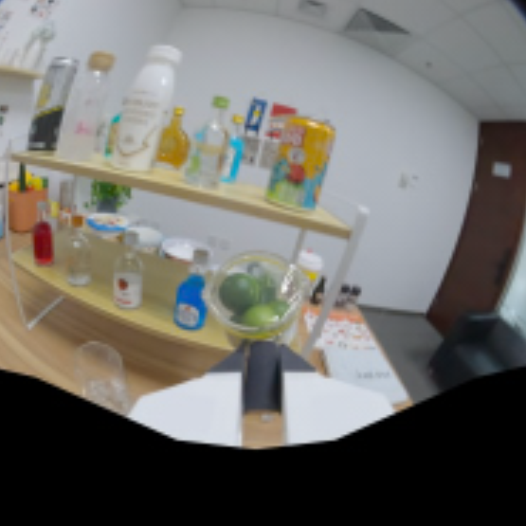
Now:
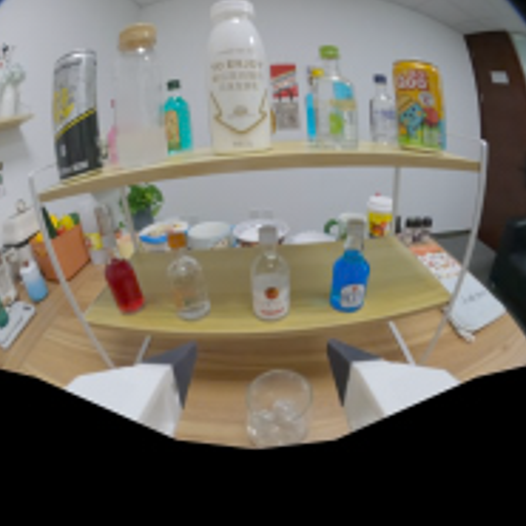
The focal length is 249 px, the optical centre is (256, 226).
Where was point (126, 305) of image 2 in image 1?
[39, 258]
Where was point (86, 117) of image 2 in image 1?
[55, 111]
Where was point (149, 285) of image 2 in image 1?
[63, 253]
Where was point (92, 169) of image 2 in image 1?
[46, 150]
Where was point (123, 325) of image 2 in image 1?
[32, 271]
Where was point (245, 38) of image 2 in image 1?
[154, 82]
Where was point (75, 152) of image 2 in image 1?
[40, 133]
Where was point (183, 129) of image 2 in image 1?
hidden
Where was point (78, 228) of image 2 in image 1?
[44, 192]
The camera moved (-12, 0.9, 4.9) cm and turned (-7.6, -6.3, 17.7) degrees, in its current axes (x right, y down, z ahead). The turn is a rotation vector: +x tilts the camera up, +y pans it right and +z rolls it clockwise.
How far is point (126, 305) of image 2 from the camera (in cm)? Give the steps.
Same point in image 1: (39, 258)
Lens distortion: too large to triangulate
Depth ≈ 25.9 cm
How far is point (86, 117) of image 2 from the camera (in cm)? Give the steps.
Same point in image 1: (55, 111)
Lens distortion: too large to triangulate
Depth ≈ 18.5 cm
